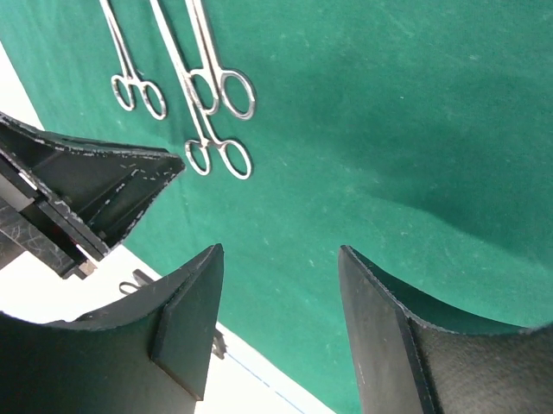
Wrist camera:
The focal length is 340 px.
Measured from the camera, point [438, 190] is 14.7cm away.
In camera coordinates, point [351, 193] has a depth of 17.9cm.
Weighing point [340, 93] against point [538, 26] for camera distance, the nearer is point [538, 26].
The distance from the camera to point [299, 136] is 18.0cm.
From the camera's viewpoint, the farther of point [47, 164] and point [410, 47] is point [47, 164].
